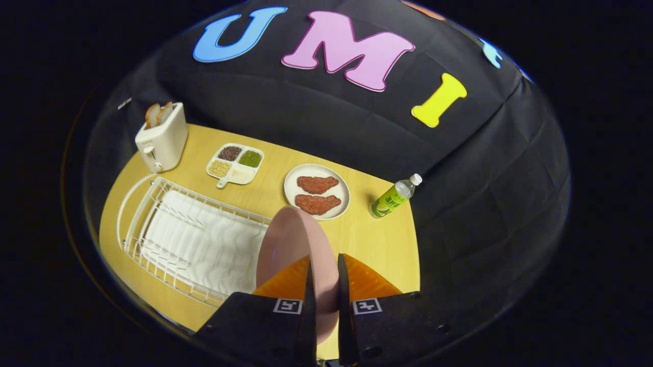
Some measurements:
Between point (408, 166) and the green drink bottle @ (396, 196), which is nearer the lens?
the green drink bottle @ (396, 196)

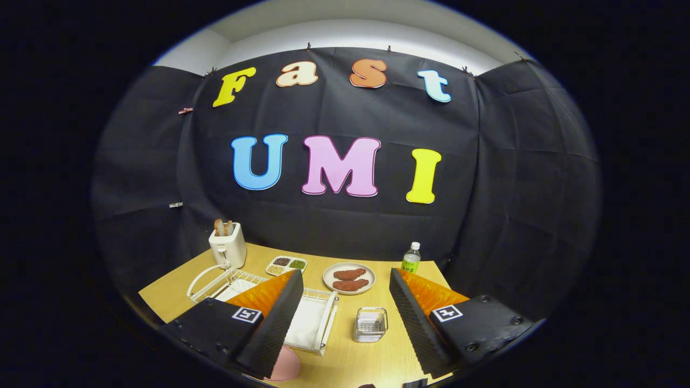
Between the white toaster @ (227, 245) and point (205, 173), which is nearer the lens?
the white toaster @ (227, 245)

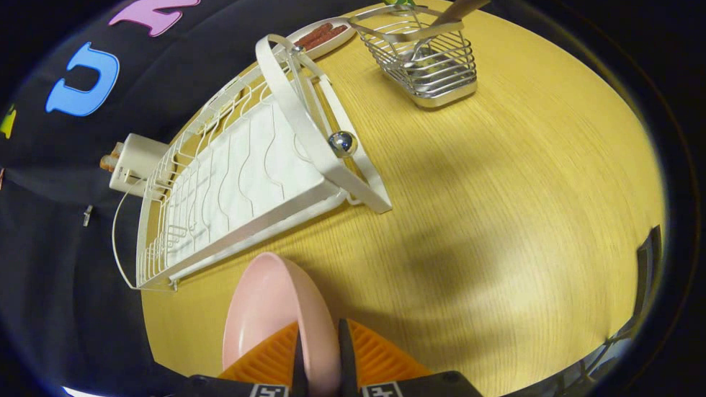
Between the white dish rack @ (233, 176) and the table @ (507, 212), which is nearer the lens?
the table

